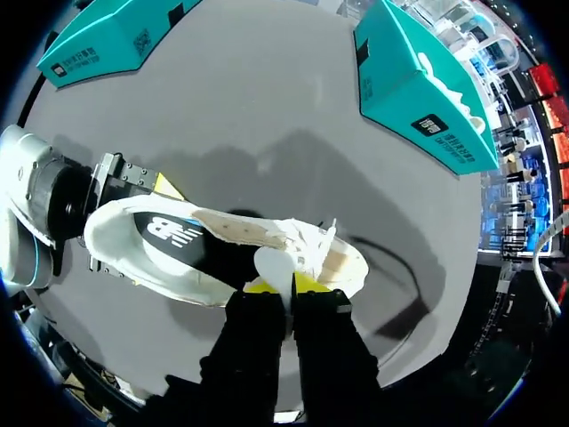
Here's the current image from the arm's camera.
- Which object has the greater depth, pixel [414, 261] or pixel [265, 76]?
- pixel [414, 261]
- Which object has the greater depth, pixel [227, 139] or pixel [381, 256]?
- pixel [381, 256]
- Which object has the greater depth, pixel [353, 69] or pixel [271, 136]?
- pixel [353, 69]
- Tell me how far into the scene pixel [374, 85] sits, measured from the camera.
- 9.2 in
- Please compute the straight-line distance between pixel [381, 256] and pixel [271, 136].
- 9.6 in
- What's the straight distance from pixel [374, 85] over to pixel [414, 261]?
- 12.6 in
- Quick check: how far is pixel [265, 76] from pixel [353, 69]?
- 7.0 in
